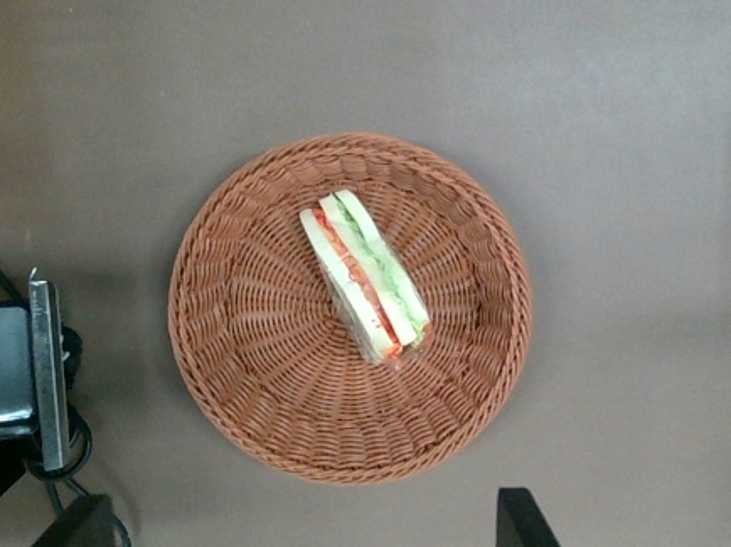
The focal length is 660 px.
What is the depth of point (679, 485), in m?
0.632
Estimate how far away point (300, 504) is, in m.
0.618
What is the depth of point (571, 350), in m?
0.599
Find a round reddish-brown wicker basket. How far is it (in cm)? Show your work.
Pixel: (218, 355)
Edge pixels: (169, 308), (531, 308)
Apparent size = 531 − 169 = 362 px
Actual size ≈ 29.1 cm
Depth = focal length × actual size ÷ apparent size = 660 × 29.1 ÷ 362 = 53.1 cm
